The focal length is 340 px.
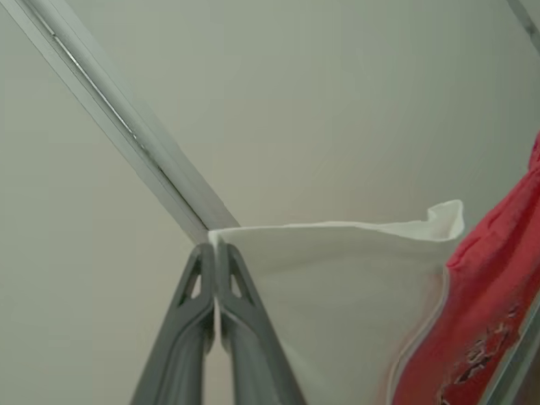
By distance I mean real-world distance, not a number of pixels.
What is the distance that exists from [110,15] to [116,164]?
0.207 m

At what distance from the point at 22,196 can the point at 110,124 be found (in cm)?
13.9

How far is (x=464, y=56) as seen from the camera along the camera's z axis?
0.820 metres

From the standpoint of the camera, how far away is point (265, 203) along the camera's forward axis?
1.621 feet

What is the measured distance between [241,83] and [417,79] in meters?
0.394

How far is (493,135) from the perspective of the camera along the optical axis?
813 millimetres

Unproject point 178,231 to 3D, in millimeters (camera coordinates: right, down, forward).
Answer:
(-121, 38, 432)

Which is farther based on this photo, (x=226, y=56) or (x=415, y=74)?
(x=415, y=74)

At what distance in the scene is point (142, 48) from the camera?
0.453 meters

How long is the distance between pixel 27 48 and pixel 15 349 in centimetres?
35.5

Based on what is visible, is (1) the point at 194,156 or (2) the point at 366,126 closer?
(1) the point at 194,156

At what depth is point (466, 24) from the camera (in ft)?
2.804

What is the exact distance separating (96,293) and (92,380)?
9.9cm

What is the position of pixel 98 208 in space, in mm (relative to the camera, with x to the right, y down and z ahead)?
(-210, 6, 387)

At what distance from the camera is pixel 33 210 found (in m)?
0.349

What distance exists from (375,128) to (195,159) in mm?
344

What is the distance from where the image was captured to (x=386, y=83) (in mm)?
674

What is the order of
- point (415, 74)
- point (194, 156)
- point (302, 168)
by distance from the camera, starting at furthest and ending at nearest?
point (415, 74), point (302, 168), point (194, 156)

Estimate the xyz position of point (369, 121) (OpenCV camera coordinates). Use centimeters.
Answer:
(17.2, -14.2, 63.1)

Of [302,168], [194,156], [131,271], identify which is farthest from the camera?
[302,168]

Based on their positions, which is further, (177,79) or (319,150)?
(319,150)

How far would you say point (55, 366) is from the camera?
1.061 feet

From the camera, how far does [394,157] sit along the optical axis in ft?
2.109
